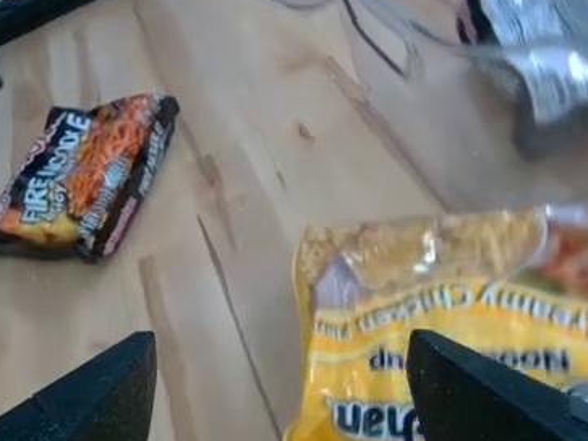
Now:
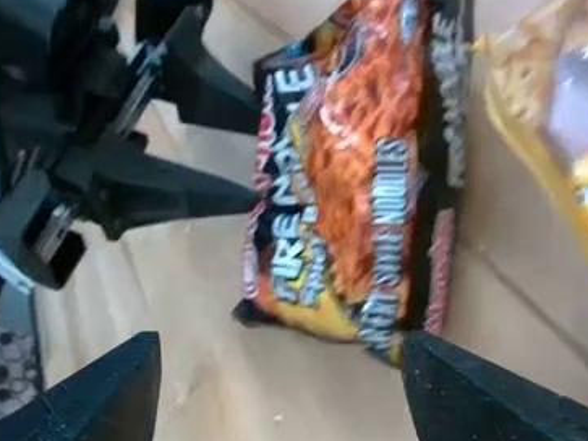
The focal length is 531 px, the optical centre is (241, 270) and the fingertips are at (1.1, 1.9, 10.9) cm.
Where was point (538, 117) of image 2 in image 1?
[313, 279]
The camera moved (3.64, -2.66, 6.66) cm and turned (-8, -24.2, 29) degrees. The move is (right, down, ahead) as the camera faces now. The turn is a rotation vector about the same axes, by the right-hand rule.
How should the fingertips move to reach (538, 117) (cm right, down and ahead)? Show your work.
Same point in image 1: (313, 279)
Lens distortion: small, but there's too little parallax to triangulate reliably
Depth by eye ~ 13.0 cm
Right of the camera = (x - centre x) * depth / focal length = (538 - 241) * 13.0 / 531 = 7.3 cm
Down from the camera = (y - centre y) * depth / focal length = (117 - 270) * 13.0 / 531 = -3.7 cm
Offset = (right, down, depth) - fingertips = (7.3, -3.7, 13.0) - (1.1, 1.9, 10.9) = (6.2, -5.6, 2.1) cm
If I closed now, would that point be between the fingertips? no
